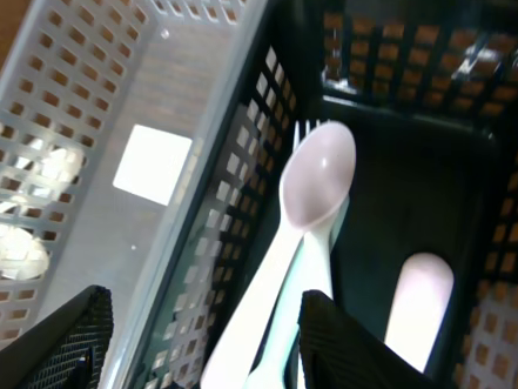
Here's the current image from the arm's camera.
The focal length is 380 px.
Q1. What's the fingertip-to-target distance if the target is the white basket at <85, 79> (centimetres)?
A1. I'd put it at 18.7 cm.

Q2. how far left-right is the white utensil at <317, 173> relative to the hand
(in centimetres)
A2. Approximately 5.7 cm right.

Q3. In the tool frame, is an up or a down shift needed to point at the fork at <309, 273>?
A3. You'd move down.

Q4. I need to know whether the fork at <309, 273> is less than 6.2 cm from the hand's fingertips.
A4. No

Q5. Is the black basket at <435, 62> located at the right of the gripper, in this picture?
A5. Yes

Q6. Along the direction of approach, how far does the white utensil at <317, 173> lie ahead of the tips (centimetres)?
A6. Around 10.5 cm forward.

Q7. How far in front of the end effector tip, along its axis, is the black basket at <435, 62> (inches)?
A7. 3.7 in from the fingertips.

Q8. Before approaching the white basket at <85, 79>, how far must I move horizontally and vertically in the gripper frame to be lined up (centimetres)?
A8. Move 7.5 cm left and 2.9 cm up.

